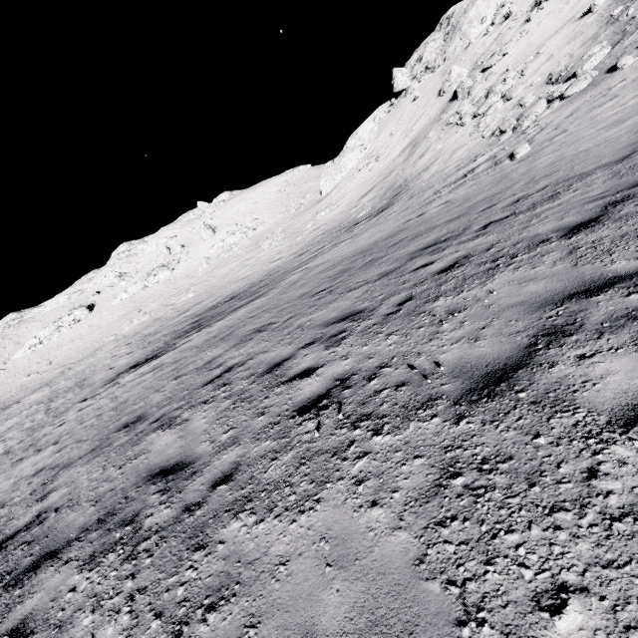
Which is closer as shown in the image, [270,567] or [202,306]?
[270,567]

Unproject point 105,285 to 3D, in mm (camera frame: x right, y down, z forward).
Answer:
(-41622, -6500, 62094)

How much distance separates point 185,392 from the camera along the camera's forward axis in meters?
7.84

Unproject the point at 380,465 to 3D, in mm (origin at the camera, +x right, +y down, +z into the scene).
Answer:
(520, 1238, 2705)

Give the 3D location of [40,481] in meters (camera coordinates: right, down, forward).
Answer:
(-6.52, 3.82, 7.47)

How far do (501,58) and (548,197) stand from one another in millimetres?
28676

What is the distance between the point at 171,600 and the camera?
250 cm

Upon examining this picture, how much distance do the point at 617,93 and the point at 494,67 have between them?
61.3ft

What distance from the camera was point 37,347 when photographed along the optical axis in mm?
50375

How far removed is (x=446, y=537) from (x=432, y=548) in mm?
107

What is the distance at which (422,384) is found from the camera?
11.3 ft

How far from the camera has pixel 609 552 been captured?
1.52m

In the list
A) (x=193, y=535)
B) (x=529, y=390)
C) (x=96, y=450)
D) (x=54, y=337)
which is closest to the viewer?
(x=529, y=390)

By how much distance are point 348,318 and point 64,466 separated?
7.54 metres

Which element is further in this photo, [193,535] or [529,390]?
[193,535]

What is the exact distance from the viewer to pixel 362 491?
2543 mm

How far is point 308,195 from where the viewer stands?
50812mm

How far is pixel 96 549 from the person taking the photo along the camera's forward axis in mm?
3648

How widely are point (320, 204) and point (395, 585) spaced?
151 feet

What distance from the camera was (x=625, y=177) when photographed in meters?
6.33

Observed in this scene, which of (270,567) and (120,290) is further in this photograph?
(120,290)

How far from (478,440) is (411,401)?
883mm

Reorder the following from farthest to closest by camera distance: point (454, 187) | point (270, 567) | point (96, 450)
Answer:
point (454, 187)
point (96, 450)
point (270, 567)
